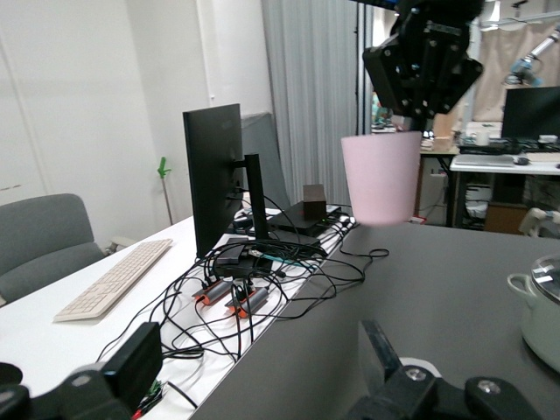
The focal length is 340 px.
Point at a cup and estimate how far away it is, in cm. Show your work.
Location: (381, 162)
Endpoints: (347, 182), (417, 176)
Size in the image = √((417 − 347)² + (182 − 176)²) = 70 px
True size ≈ 7.0 cm
Distance = focal length × true size / size in the image = 340 × 7.0 / 70 = 34.0 cm
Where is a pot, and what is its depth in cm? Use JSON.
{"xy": [537, 289], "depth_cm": 57.5}
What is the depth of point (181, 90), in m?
2.290
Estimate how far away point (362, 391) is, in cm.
56.0
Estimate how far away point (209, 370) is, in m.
0.634
